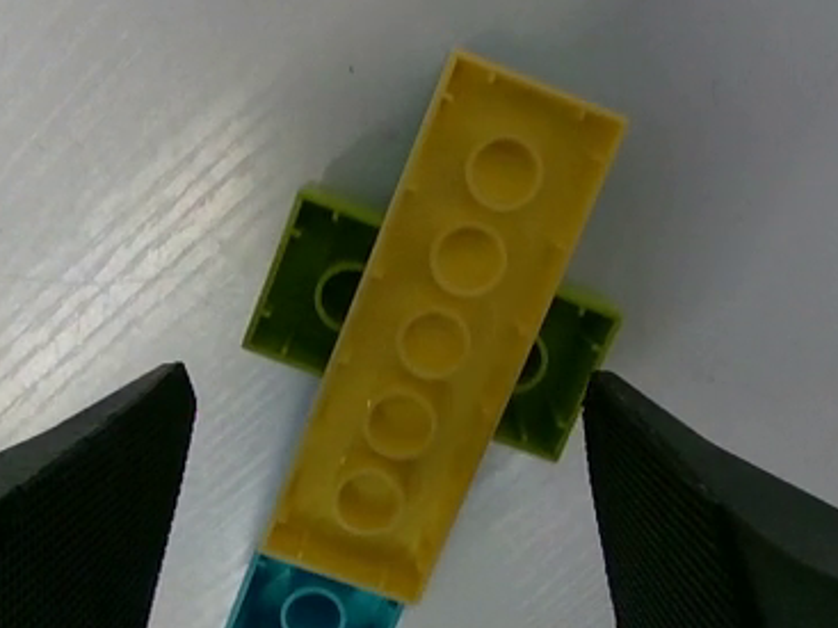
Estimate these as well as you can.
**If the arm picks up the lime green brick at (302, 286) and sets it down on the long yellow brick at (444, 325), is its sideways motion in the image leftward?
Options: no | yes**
no

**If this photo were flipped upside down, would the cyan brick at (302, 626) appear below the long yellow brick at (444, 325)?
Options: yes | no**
no

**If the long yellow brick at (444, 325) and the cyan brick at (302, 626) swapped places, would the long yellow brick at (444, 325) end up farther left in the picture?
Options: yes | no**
yes

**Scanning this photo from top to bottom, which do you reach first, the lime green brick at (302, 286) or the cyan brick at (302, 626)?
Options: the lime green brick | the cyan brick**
the lime green brick

